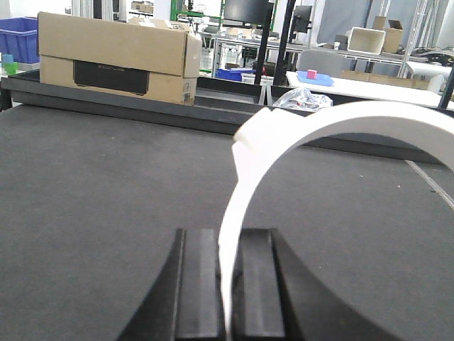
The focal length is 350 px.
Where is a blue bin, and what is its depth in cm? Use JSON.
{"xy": [18, 46], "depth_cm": 167.4}
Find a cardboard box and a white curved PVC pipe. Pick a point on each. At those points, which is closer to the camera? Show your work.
Cardboard box: pixel (152, 63), depth ≈ 108.4 cm
White curved PVC pipe: pixel (274, 131), depth ≈ 13.3 cm
Depths: 13.3 < 108.4
Closer: white curved PVC pipe
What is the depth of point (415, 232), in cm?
71.6
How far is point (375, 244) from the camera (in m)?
0.66
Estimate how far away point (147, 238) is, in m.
0.60
